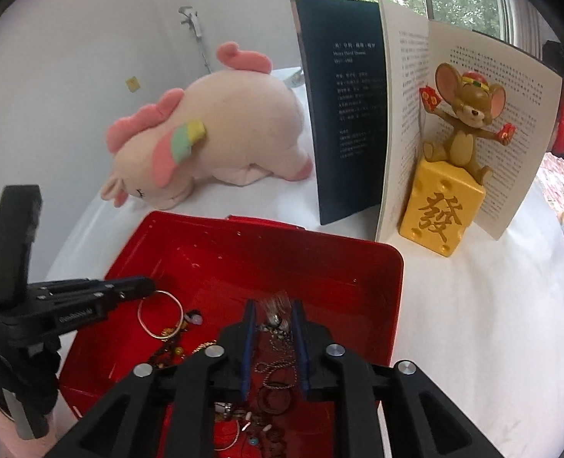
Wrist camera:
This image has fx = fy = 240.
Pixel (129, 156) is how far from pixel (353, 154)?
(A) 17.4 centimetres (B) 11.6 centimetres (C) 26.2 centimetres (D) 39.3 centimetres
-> (C) 26.2 centimetres
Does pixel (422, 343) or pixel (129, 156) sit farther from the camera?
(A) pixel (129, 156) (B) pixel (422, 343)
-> (A) pixel (129, 156)
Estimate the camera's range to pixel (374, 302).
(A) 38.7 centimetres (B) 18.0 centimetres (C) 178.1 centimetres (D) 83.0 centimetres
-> (B) 18.0 centimetres
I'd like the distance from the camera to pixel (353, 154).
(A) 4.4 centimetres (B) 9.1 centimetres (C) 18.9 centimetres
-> (C) 18.9 centimetres
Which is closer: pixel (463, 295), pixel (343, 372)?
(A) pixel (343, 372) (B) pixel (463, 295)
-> (A) pixel (343, 372)
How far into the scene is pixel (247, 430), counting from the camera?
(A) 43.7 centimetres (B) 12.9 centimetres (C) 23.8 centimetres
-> (B) 12.9 centimetres
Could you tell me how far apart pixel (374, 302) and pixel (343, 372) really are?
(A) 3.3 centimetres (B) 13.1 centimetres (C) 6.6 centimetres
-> (B) 13.1 centimetres
